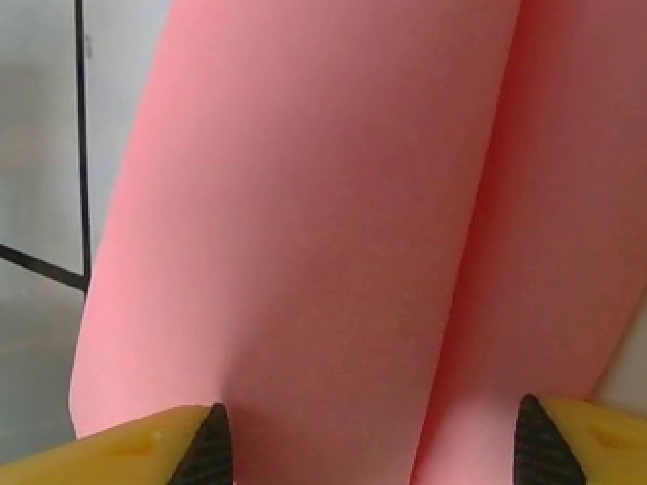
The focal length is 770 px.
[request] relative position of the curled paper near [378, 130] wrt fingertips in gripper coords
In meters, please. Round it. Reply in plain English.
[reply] 0.00 meters right, 0.03 meters up and 0.02 meters forward in the gripper frame.
